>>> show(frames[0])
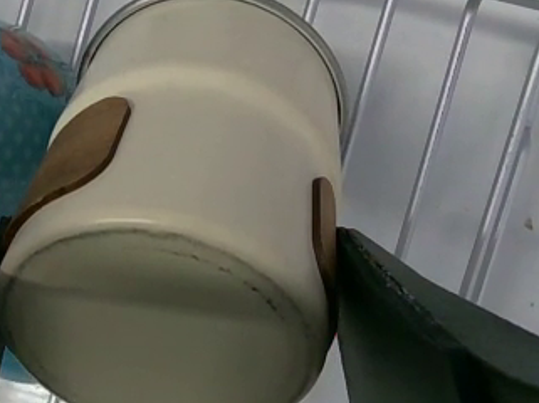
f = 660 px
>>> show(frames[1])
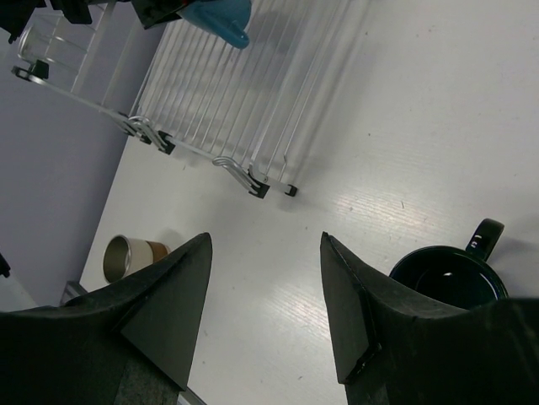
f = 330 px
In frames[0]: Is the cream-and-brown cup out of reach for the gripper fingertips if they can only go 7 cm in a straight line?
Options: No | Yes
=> No
